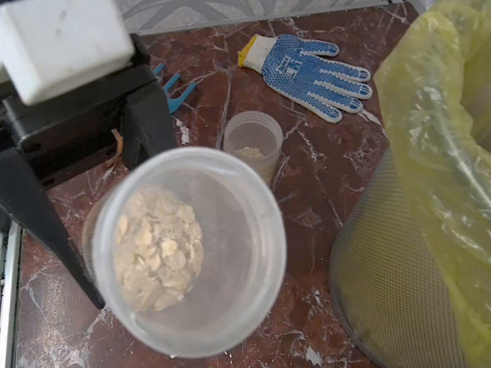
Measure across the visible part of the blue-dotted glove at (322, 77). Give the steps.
Real span ≈ 20.5 cm
Edge pixels: (253, 37), (360, 100)
Apparent span = √((360 − 253)² + (100 − 37)²) = 124 px
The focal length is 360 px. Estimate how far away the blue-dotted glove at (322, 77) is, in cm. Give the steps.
Depth = focal length × real span ÷ apparent span = 360 × 20.5 ÷ 124 = 59.5 cm
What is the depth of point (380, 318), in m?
0.336
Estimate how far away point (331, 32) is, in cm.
65.0
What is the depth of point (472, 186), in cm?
17.5
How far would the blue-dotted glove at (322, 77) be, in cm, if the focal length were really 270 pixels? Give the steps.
Depth = focal length × real span ÷ apparent span = 270 × 20.5 ÷ 124 = 44.6 cm
